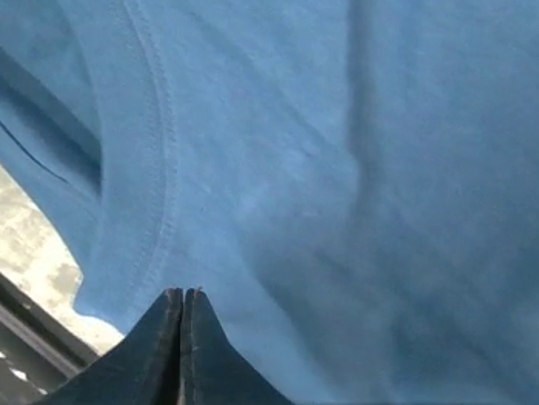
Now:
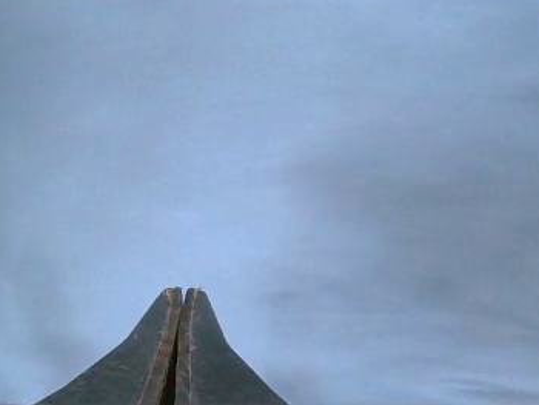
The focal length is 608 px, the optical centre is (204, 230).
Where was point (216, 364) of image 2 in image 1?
on the gripper
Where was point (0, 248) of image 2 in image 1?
[300, 200]
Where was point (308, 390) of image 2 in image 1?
out of view
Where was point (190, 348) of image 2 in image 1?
on the gripper
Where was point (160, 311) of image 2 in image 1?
on the gripper
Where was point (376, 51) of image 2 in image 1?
out of view
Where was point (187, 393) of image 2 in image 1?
on the gripper
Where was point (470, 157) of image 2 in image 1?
out of view
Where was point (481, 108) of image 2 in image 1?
out of view
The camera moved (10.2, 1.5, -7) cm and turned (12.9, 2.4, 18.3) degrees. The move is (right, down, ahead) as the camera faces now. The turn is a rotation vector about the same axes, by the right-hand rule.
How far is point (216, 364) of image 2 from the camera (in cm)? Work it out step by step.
Match in image 1: it moves with the camera, so can't triangulate
Depth by eye: about 9.7 cm
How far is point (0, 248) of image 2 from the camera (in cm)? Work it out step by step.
Match in image 1: (300, 200)
Lens distortion: small
Without the rotation = (300, 200) rotated by (-12.9, -2.4, -18.3) degrees = (283, 311)
Parallax in x = 283 - 0 = 283 px
Pixels from centre = 283 - 204 = 79 px
Depth = (focal length * move right - pixels from centre * move ahead) / parallax = (608 * 10.2 - 79 * (-7)) / 283 = (6201.6 - (-553)) / 283 = 6754.6 / 283 = 23.9 cm
